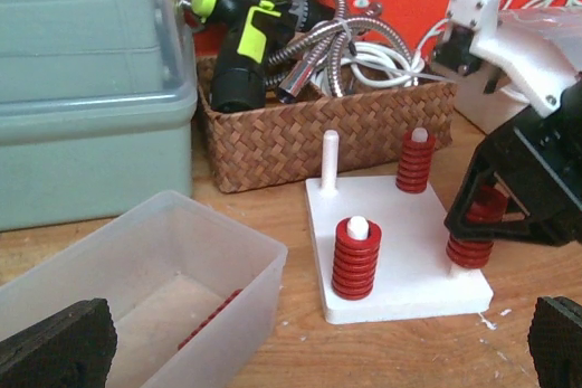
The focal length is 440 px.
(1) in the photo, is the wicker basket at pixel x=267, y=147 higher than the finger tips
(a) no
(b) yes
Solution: (b) yes
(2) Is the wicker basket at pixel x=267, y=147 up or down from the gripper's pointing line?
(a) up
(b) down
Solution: (b) down
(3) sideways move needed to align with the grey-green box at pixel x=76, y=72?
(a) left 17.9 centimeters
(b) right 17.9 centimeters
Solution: (a) left 17.9 centimeters
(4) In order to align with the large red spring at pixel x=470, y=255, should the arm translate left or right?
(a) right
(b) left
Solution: (a) right
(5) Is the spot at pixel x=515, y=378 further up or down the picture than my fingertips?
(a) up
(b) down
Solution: (b) down
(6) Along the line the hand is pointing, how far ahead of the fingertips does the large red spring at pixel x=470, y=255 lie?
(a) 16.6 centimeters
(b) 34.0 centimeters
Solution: (a) 16.6 centimeters
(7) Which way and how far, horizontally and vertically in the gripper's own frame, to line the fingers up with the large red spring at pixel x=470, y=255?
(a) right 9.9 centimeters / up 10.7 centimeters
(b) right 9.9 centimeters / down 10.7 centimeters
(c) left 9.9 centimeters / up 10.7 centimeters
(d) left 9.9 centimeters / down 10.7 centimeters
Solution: (b) right 9.9 centimeters / down 10.7 centimeters
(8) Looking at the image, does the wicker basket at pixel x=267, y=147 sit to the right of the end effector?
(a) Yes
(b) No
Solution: (b) No
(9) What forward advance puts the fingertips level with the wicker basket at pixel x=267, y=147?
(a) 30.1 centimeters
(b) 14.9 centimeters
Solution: (a) 30.1 centimeters
